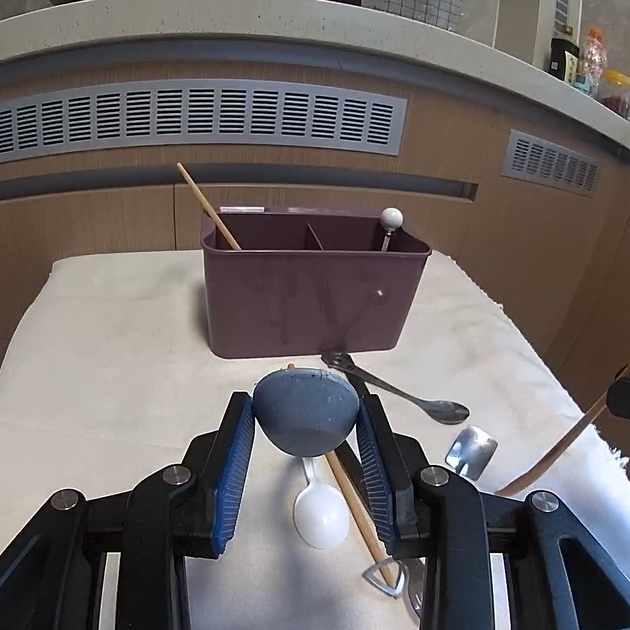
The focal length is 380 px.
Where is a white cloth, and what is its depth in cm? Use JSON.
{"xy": [108, 382], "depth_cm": 27.8}
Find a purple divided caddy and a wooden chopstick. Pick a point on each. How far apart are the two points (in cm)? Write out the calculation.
Purple divided caddy: pixel (310, 284), depth ≈ 29.1 cm
Wooden chopstick: pixel (186, 176), depth ≈ 30.7 cm
Difference in the image plane ≈ 14.4 cm
Depth difference = 30.7 − 29.1 = 1.6 cm
Distance = √(difference in the image plane² + depth difference²) = √(14.4² + 1.6²) = 14.5 cm
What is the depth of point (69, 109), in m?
0.341
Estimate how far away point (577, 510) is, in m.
0.202
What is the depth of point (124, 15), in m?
0.281
